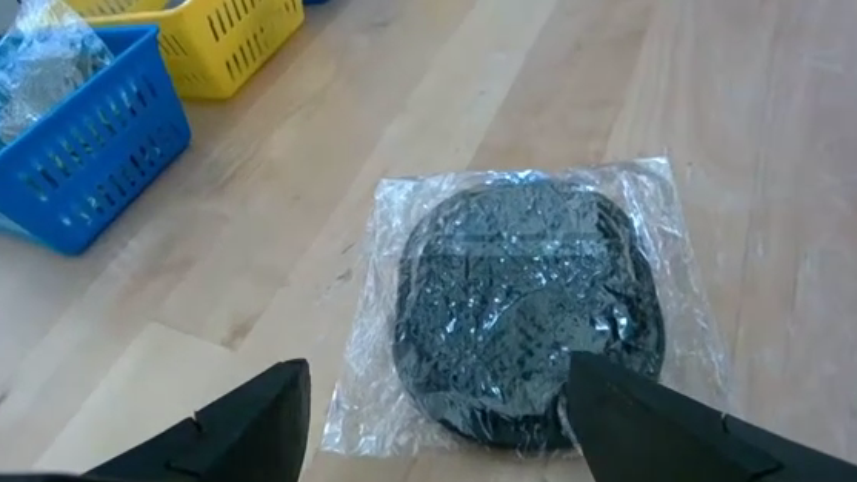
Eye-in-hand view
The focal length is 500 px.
delta to the blue bin @ (56, 185) (gripper frame): left: 153 mm, then up: 23 mm, then forward: 115 mm
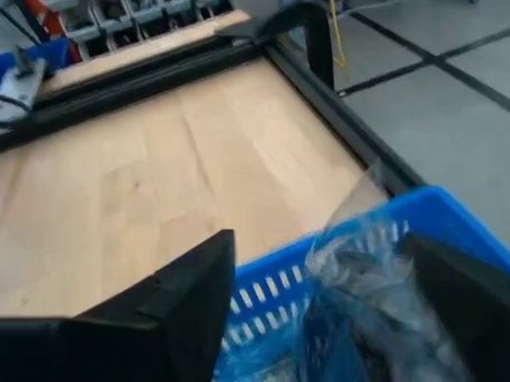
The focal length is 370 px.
delta to the blue slotted plastic bin @ (269, 299) (gripper frame): left: 15 mm, then down: 55 mm, then forward: 45 mm
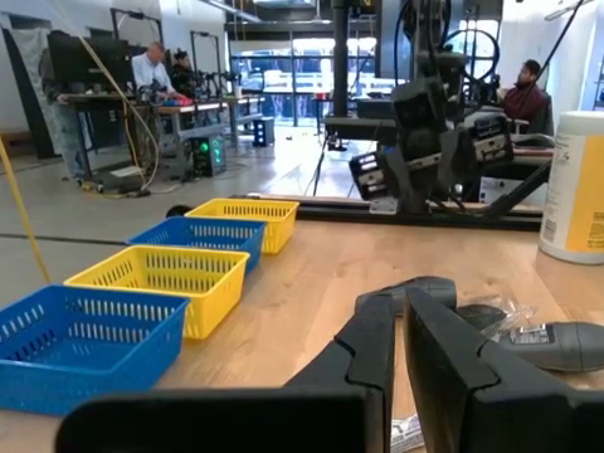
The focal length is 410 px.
delta to the blue bin @ (81, 344) (gripper frame): left: 278 mm, then down: 180 mm, then forward: 233 mm
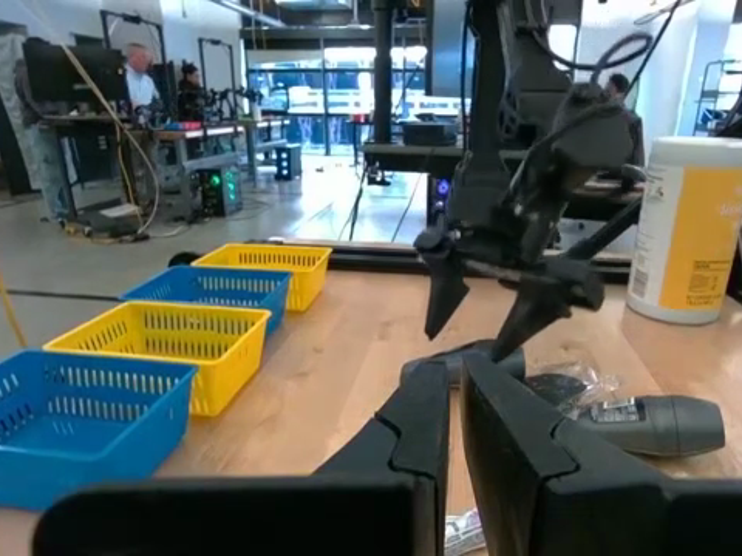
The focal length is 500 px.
delta to the blue bin @ (64, 422) (gripper frame): left: 278 mm, then down: 180 mm, then forward: 233 mm
